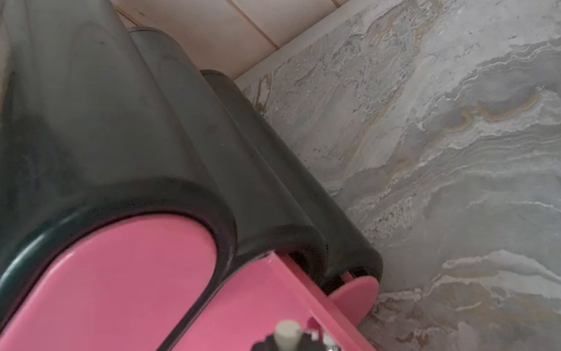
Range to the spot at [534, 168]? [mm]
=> 193 millimeters.
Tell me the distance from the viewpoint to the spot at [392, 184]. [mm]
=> 240 millimeters.
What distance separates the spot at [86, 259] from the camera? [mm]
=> 102 millimeters.
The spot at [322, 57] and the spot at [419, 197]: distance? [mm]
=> 140 millimeters.
